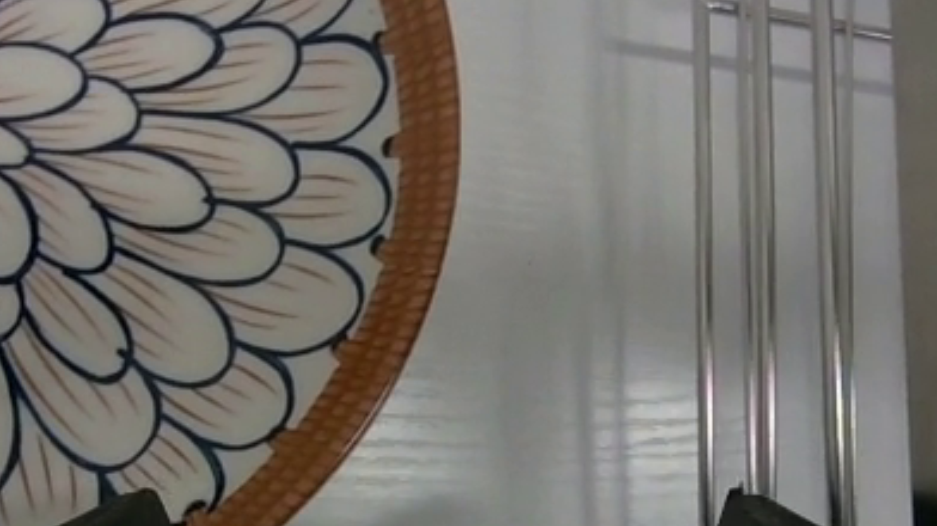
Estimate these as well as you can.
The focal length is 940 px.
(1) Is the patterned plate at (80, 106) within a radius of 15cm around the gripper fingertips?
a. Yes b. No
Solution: a.
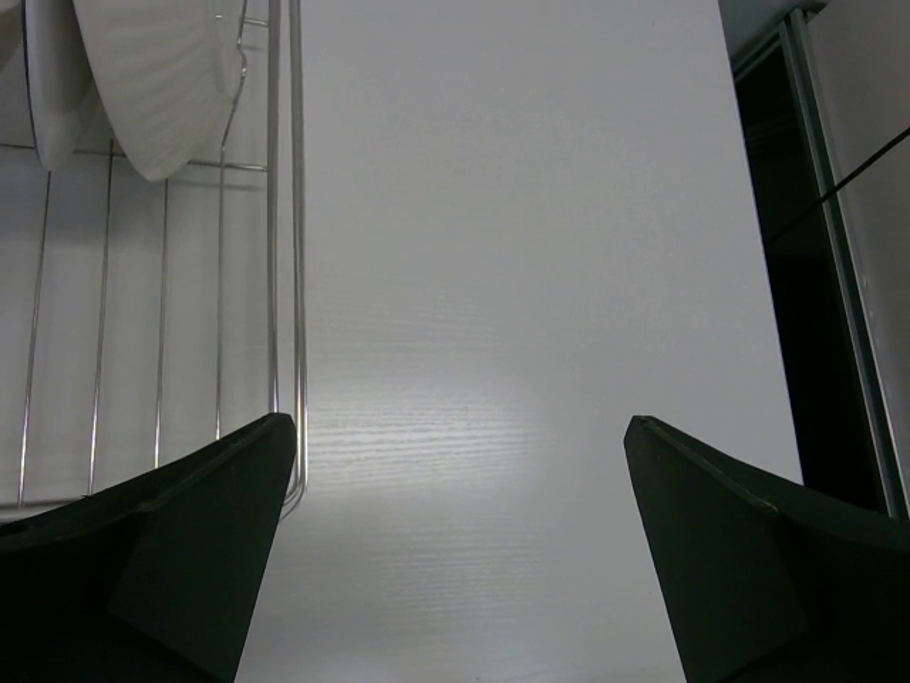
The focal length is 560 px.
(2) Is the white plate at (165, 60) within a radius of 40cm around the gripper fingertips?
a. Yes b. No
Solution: a.
